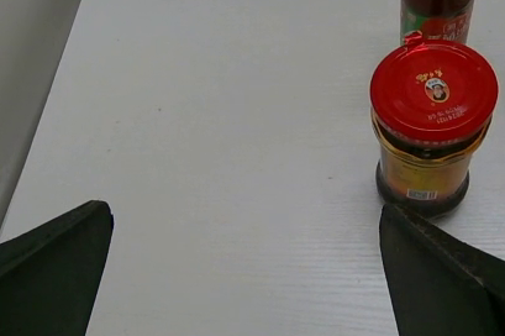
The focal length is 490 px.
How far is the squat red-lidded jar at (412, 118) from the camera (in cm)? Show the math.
Actual size ≈ 6.3 cm
Endpoints: (372, 105), (480, 142)
Size in pixels = √((480 - 372)² + (142 - 105)²) = 114 px
Distance = focal length × actual size / size in pixels = 490 × 6.3 / 114 = 27.1 cm
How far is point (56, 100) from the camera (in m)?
0.511
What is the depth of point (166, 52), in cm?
50.5
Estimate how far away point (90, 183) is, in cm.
45.1
